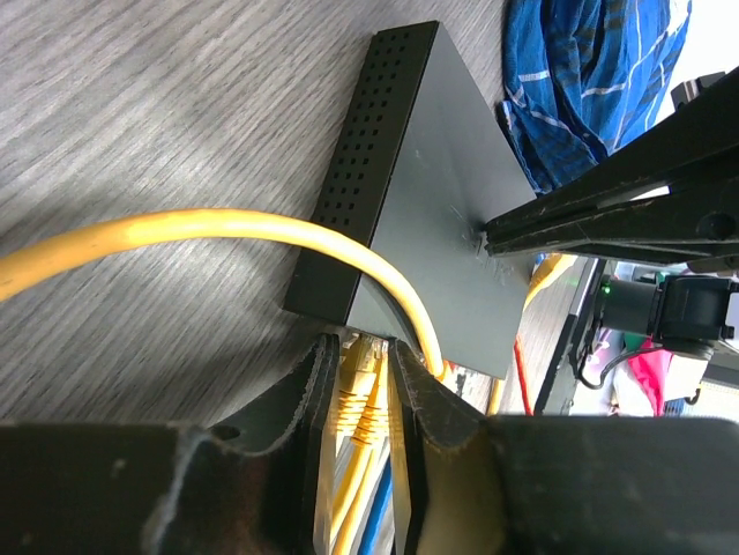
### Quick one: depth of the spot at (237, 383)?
133 millimetres

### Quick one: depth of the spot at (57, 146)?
87 millimetres

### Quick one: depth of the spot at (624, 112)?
311 millimetres

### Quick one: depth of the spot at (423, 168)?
146 millimetres

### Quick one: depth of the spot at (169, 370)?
114 millimetres

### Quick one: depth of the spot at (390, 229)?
137 millimetres

